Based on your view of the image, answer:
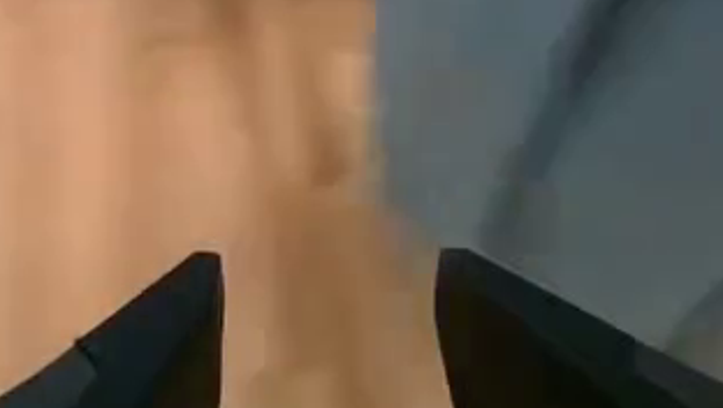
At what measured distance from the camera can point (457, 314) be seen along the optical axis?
100mm

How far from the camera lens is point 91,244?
1.395 feet

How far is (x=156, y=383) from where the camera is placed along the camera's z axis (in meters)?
0.065

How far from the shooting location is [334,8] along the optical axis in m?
0.604

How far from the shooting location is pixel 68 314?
0.398m

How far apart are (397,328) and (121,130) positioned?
0.709 ft

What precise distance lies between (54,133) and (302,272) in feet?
0.599

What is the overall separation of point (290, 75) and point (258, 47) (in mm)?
36

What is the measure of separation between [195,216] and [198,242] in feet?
0.059

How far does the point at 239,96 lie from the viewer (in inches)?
20.59

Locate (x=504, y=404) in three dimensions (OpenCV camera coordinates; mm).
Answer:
(15, 22, 87)

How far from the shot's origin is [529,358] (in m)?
0.081

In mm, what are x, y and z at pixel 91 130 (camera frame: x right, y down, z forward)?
(-177, -48, 471)

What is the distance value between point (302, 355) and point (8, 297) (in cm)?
16.5

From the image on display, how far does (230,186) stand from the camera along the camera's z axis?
0.476 metres

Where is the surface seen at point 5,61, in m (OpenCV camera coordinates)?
(-0.244, -0.098, 0.484)

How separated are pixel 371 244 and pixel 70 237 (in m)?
0.184

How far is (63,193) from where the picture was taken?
17.30 inches
